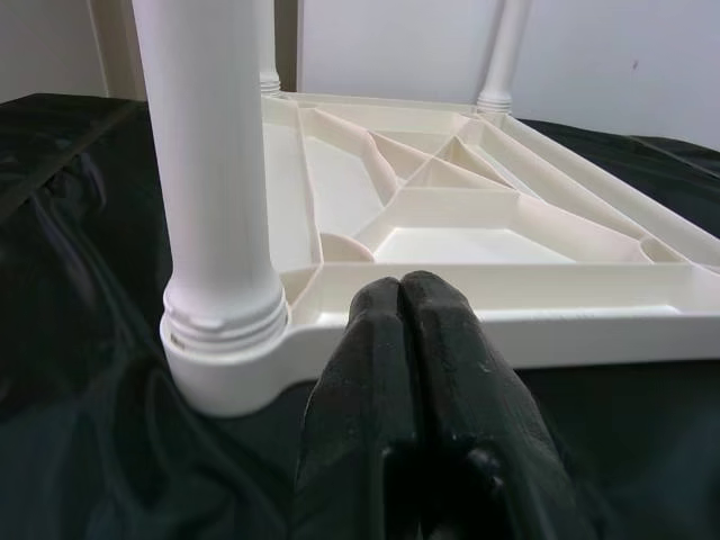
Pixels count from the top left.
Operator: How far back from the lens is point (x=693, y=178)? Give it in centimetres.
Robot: 54.7 centimetres.
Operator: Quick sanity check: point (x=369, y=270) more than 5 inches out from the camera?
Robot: Yes.
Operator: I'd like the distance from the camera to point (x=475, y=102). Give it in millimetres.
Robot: 635 millimetres.
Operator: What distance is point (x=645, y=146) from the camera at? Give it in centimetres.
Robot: 64.6 centimetres.
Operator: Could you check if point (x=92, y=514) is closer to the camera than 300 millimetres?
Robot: Yes.
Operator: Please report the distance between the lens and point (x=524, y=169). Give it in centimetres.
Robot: 44.1 centimetres.
